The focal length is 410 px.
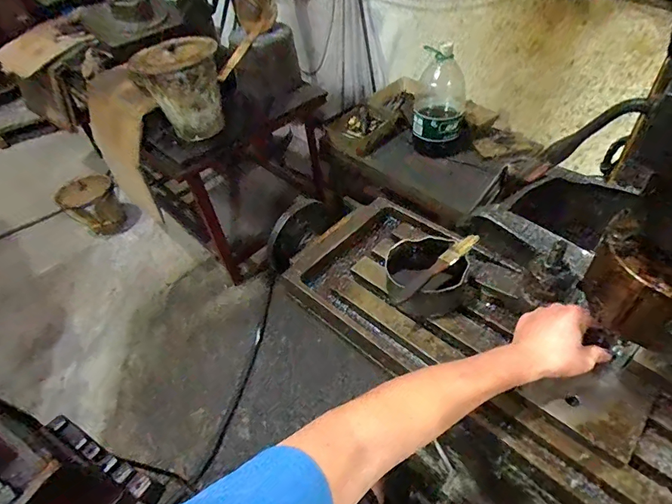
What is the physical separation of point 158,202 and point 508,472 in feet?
6.683

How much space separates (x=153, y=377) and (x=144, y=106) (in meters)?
0.971

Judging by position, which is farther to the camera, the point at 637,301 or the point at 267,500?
the point at 637,301

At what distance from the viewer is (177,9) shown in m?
1.407

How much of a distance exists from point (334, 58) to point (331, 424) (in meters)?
2.038

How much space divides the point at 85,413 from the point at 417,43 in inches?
78.04

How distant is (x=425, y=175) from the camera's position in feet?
5.260

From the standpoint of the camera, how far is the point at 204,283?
1.796m

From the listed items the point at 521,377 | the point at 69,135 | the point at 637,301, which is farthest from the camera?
the point at 69,135

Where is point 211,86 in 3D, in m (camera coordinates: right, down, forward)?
(-0.386, -0.514, 1.288)

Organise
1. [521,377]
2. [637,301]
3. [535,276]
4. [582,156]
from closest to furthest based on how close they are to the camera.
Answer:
[637,301] → [521,377] → [535,276] → [582,156]

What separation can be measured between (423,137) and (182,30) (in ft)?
3.095

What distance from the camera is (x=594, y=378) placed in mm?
465

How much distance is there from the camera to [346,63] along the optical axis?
2068 mm

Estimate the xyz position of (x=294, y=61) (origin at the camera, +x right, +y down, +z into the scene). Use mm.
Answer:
(-157, -726, 1576)

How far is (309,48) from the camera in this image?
1.992m

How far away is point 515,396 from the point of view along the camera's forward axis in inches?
18.37

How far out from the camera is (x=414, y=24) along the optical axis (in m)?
1.800

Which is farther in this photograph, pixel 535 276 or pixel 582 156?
pixel 582 156

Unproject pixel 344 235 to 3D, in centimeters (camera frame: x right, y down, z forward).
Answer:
(1.4, -2.8, 69.8)

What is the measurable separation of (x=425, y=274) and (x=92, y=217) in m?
1.968

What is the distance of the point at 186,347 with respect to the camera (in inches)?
63.87

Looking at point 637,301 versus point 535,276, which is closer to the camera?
point 637,301
